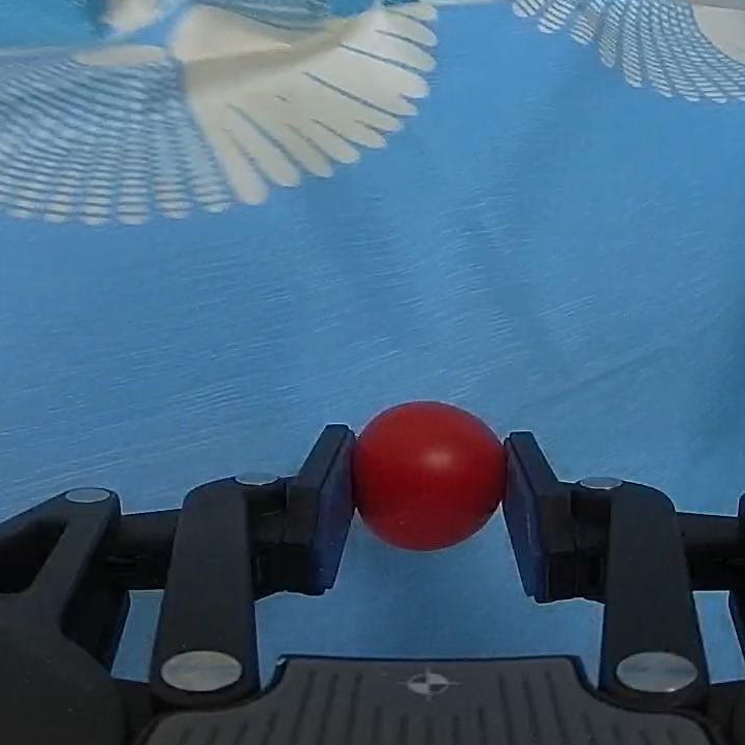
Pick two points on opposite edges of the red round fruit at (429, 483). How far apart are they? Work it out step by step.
Real size ~ 2.5 cm
Opposite edges: (429, 401), (429, 550)
Apparent size = 550 - 401 = 149 px
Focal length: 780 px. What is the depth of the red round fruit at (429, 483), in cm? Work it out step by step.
Depth = focal length * real size / apparent size = 780 * 2.5 / 149 = 13.1 cm
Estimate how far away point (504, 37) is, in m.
0.35
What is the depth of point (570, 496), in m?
0.10
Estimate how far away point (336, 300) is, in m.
0.23
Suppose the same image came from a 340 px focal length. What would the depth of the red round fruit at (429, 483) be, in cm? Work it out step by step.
Depth = focal length * real size / apparent size = 340 * 2.5 / 149 = 5.7 cm
